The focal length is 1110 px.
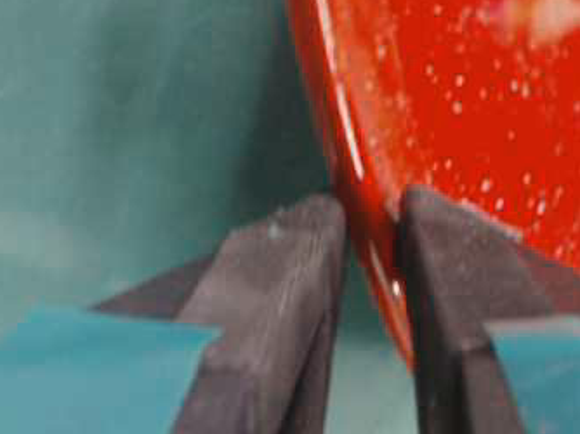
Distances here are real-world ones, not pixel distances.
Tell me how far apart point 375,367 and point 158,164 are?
0.082 m

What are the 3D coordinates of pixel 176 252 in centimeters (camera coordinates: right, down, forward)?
(-2.9, 0.9, 28.4)

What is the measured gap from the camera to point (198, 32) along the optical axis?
284mm

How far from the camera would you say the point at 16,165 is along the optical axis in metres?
0.271

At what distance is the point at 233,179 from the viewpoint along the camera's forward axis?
289 mm

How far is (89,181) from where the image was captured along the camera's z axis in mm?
276

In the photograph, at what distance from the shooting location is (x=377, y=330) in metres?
0.304

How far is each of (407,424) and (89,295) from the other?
0.316 feet

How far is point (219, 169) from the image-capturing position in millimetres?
287

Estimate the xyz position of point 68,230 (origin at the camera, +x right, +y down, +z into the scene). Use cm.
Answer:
(-5.4, 0.3, 27.6)

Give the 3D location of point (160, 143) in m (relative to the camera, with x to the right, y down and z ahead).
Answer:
(-0.033, -0.019, 0.282)

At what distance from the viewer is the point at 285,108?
293 mm

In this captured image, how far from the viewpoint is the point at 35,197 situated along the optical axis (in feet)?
0.896

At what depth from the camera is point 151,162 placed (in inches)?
11.08
